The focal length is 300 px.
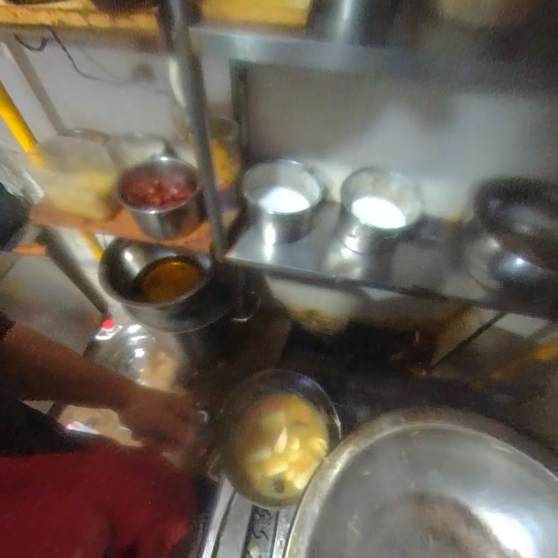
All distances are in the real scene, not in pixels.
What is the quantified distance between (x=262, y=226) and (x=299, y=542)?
57.8 cm

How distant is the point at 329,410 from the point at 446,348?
76.8 centimetres

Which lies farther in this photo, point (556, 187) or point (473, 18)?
point (556, 187)

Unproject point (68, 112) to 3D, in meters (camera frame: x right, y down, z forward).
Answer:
(-0.504, -0.397, 0.719)

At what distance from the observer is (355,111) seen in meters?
0.610

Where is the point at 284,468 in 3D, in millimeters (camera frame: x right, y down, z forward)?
(10, 326, 517)

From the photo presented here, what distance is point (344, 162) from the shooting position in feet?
2.539

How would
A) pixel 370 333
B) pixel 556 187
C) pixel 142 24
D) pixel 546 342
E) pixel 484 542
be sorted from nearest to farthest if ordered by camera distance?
1. pixel 142 24
2. pixel 484 542
3. pixel 556 187
4. pixel 546 342
5. pixel 370 333

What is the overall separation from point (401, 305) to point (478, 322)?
0.238 m

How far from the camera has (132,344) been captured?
48.23 inches

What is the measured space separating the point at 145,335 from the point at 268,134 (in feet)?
2.981

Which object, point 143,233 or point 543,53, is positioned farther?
point 143,233

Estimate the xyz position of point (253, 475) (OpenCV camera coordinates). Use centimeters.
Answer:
(-4.4, 33.1, 50.7)

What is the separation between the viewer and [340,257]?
714mm

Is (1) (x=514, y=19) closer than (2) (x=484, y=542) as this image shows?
Yes

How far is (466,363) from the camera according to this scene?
1.081 meters

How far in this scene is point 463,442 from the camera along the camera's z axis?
1.731 ft

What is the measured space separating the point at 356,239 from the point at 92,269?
115.7 centimetres

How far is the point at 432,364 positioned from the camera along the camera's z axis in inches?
46.69

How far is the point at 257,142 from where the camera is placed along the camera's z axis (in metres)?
0.844

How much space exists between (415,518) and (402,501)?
0.037 meters

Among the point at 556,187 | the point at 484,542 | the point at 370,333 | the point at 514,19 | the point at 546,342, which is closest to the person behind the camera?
the point at 514,19

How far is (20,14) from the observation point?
1.179 ft
